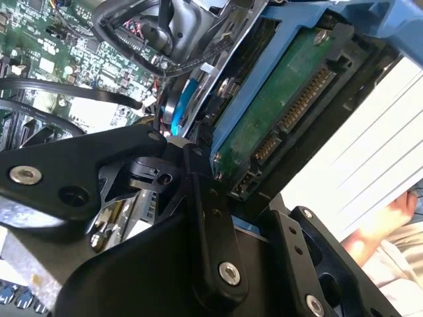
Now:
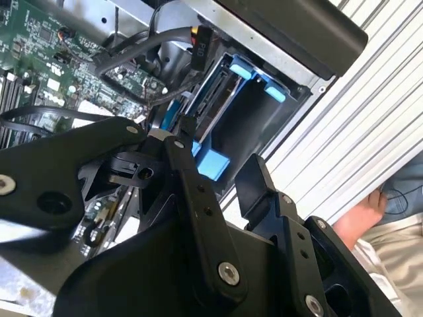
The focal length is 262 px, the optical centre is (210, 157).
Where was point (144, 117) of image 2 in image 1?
[154, 99]
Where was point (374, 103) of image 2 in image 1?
[418, 86]
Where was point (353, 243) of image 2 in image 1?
[376, 245]
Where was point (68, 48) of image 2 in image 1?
[63, 20]
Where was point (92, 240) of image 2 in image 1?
[93, 245]
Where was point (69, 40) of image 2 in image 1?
[64, 10]
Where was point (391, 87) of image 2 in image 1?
out of view
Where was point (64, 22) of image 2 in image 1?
out of view
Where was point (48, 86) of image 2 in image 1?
[41, 68]
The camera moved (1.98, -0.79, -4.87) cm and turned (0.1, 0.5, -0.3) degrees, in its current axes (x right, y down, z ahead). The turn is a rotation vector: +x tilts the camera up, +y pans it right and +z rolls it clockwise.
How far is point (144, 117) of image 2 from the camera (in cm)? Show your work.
Same point in image 1: (154, 99)
Lens distortion: small
Without the rotation = (154, 99) rotated by (-0.1, -0.5, 0.3) degrees = (152, 99)
Disparity in y = 99 - 117 = -18 px
Pixels from centre = 99 - 157 = -58 px
Depth = (focal length * move down - pixels from centre * move ahead) / disparity = (262 * (-0.79) - (-58) * (-4.87)) / (-18) = (-206.98 - 282.46) / (-18) = -489.44 / (-18) = 27.2 cm
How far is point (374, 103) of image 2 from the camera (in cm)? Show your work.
Same point in image 1: (418, 86)
Lens distortion: small
Without the rotation = (418, 86) rotated by (-0.1, -0.5, 0.3) degrees = (415, 88)
Disparity in x = 415 - 374 = 41 px
Pixels from centre = 415 - 210 = 205 px
Depth = (focal length * move right - pixels from centre * move ahead) / disparity = (262 * 1.98 - 205 * (-4.87)) / 41 = (518.76 - (-998.35)) / 41 = 1517.11 / 41 = 37.0 cm
